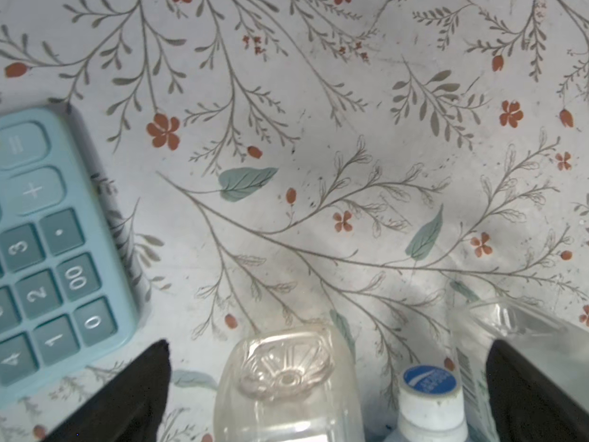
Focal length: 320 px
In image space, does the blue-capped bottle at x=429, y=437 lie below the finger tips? yes
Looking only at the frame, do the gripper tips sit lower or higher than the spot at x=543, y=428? higher
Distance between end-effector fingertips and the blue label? 90 mm
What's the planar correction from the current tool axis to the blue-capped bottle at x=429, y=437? right: 46 mm and down: 72 mm
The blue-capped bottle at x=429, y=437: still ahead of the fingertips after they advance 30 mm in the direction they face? no
